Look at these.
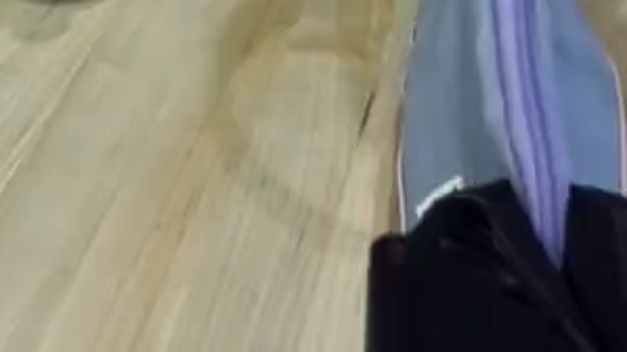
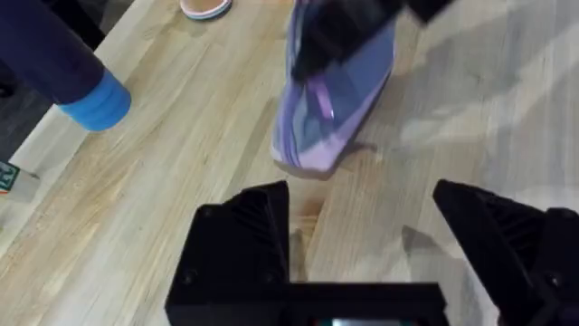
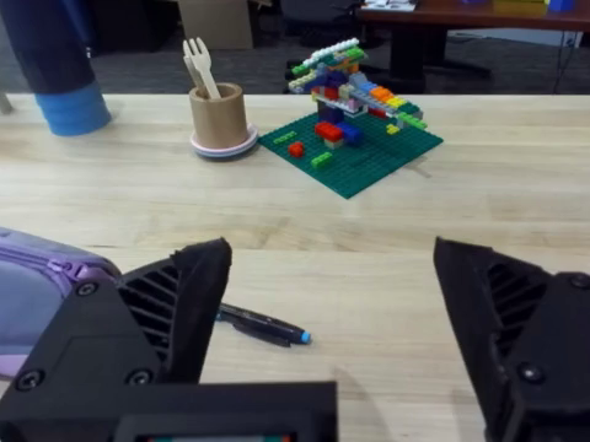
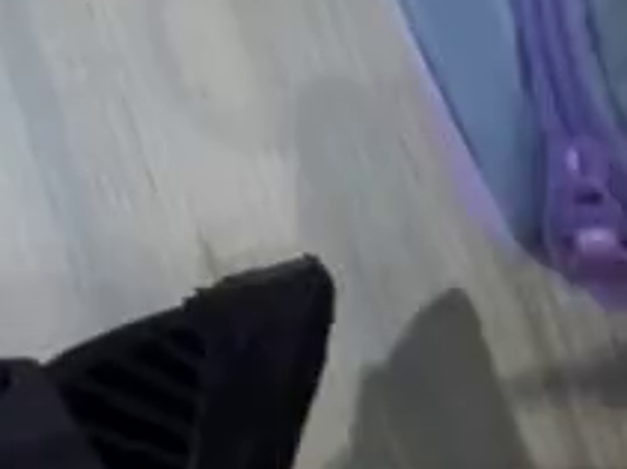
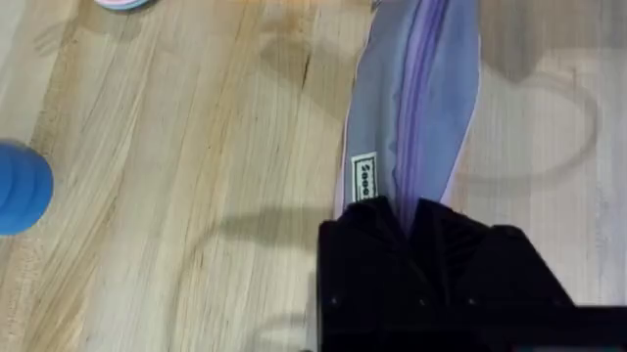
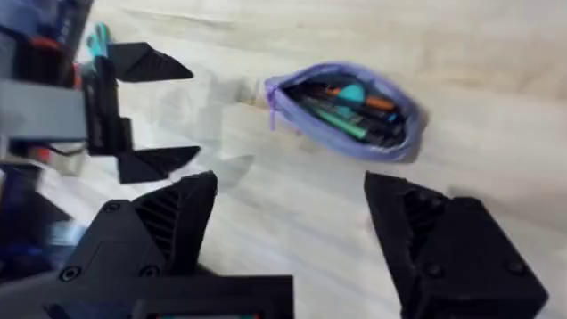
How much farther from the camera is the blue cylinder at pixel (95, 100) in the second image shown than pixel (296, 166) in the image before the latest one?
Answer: 106 mm.
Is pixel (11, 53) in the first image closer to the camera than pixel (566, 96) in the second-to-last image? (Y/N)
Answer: N.
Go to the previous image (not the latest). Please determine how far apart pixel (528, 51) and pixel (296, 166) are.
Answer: Approximately 207 mm.
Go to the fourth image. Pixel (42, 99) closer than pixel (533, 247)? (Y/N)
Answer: N.
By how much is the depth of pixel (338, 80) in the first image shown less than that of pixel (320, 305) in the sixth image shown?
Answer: 100 mm.
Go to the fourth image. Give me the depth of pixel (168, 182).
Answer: Approximately 317 mm.
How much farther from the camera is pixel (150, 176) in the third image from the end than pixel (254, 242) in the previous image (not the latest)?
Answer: 43 mm.
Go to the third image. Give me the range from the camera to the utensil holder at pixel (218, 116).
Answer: Approximately 494 mm.
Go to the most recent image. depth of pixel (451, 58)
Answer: Approximately 406 mm.
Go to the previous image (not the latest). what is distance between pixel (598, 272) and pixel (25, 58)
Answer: Approximately 502 mm.
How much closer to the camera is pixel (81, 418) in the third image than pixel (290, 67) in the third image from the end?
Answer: 204 mm.
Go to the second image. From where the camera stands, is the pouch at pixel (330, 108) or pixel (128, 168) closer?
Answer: The pouch at pixel (330, 108).
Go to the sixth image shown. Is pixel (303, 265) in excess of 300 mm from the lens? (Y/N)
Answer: Y.
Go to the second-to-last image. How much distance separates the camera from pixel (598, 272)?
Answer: Approximately 251 mm.
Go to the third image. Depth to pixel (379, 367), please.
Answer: Approximately 312 mm.
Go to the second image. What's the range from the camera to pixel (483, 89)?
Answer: Approximately 369 mm.
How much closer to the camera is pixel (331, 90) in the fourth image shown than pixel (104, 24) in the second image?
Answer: 1476 mm.
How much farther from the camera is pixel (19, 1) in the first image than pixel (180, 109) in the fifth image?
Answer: 92 mm.
